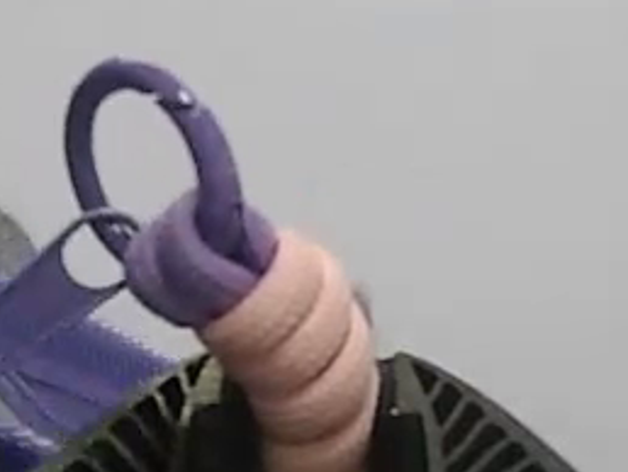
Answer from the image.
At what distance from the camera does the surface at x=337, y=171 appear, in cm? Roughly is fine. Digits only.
52
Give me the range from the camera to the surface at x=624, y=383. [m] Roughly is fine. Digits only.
0.48
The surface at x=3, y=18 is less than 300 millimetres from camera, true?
no
